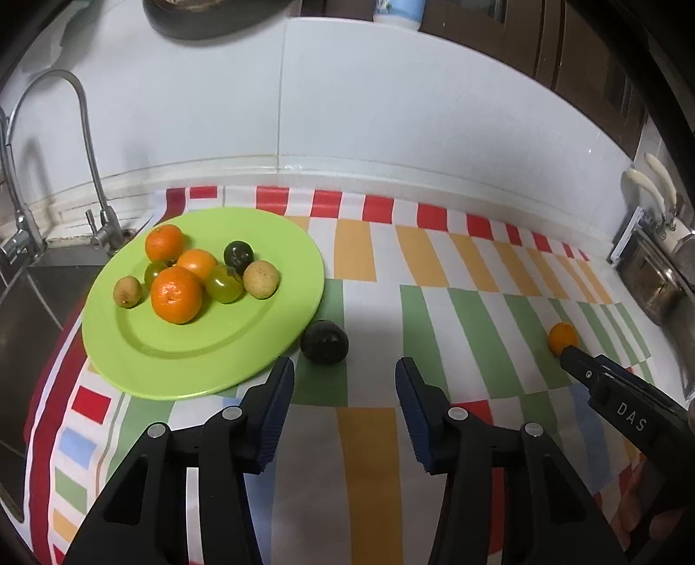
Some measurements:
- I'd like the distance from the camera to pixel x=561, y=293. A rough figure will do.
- 265 mm
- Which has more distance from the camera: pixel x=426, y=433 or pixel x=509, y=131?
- pixel x=509, y=131
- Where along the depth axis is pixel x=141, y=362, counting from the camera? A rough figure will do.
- 136 mm
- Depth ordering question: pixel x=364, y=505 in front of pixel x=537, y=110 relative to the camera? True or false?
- true
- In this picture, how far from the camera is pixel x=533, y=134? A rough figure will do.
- 257 mm
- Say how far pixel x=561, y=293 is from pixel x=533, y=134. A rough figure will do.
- 229 mm
